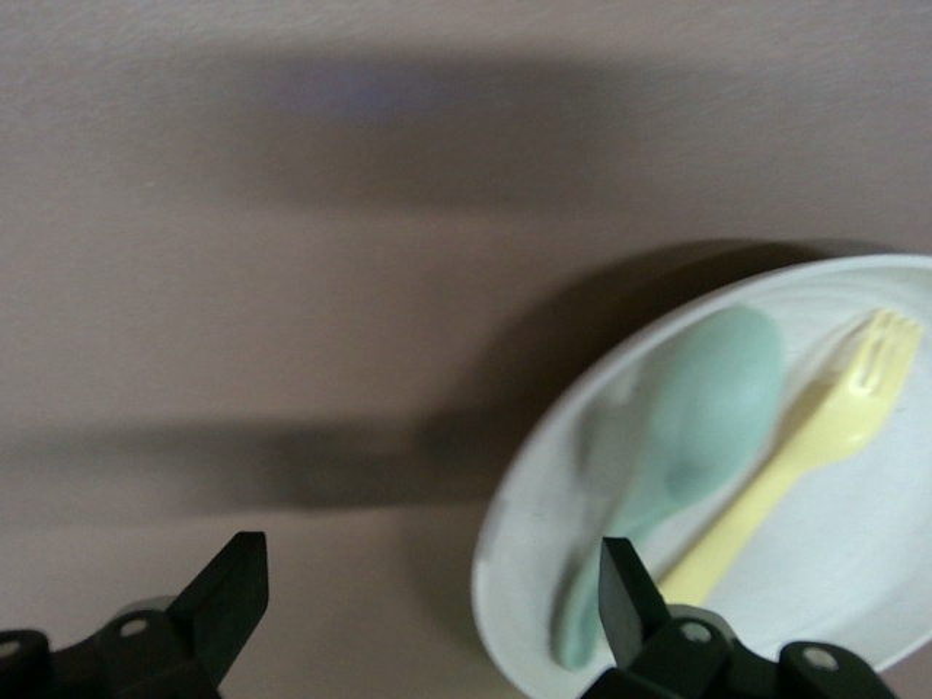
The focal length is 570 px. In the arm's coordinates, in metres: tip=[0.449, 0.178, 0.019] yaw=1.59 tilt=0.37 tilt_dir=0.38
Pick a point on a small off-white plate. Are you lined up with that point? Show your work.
Small off-white plate: pixel (836, 568)
Spot straight below the gripper: (429, 515)
Error right in the picture ≈ 0.161 m
Error up in the picture ≈ -0.048 m
Picture right, in the arm's axes = (cos(yaw), sin(yaw)) = (cos(1.59), sin(1.59)) = (-0.019, 1.000)
Picture up, in the arm's axes = (-sin(yaw), cos(yaw)) = (-1.000, -0.019)
Move = error right × picture right + error up × picture up = 0.161 × (-0.019, 1.000) + (-0.048) × (-1.000, -0.019) = (0.045, 0.162) m
New position = tip + move = (0.449, 0.178) + (0.045, 0.162) = (0.494, 0.340) m
Distance to move = √(0.045² + 0.162²) = 0.168 m
Lined up (within 0.02 m)? 0.168 ≥ 0.02, so no
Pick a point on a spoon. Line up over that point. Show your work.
Spoon: pixel (714, 404)
Spot straight below the gripper: (429, 515)
Error right in the picture ≈ 0.080 m
Error up in the picture ≈ 0.046 m
Picture right, in the arm's axes = (cos(yaw), sin(yaw)) = (cos(1.59), sin(1.59)) = (-0.019, 1.000)
Picture up, in the arm's axes = (-sin(yaw), cos(yaw)) = (-1.000, -0.019)
Move = error right × picture right + error up × picture up = 0.080 × (-0.019, 1.000) + 0.046 × (-1.000, -0.019) = (-0.048, 0.079) m
New position = tip + move = (0.449, 0.178) + (-0.048, 0.079) = (0.401, 0.257) m
Distance to move = √((-0.048)² + 0.079²) = 0.092 m
Lined up to begin with (within 0.02 m)? 0.092 ≥ 0.02, so no
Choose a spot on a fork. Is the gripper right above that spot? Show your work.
Fork: pixel (836, 415)
Spot straight below the gripper: (429, 515)
Error right in the picture ≈ 0.131 m
Error up in the picture ≈ 0.031 m
Picture right, in the arm's axes = (cos(yaw), sin(yaw)) = (cos(1.59), sin(1.59)) = (-0.019, 1.000)
Picture up, in the arm's axes = (-sin(yaw), cos(yaw)) = (-1.000, -0.019)
Move = error right × picture right + error up × picture up = 0.131 × (-0.019, 1.000) + 0.031 × (-1.000, -0.019) = (-0.033, 0.130) m
New position = tip + move = (0.449, 0.178) + (-0.033, 0.130) = (0.416, 0.308) m
Distance to move = √((-0.033)² + 0.130²) = 0.134 m
Lined up (within 0.02 m)? 0.134 ≥ 0.02, so no
